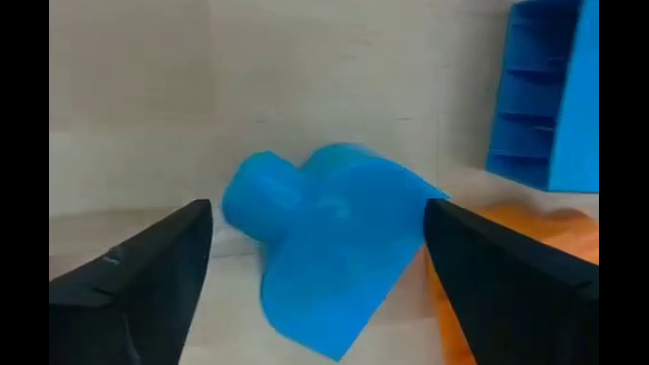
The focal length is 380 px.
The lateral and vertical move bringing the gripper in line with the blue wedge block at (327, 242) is 0 millimeters left and 7 millimeters down.
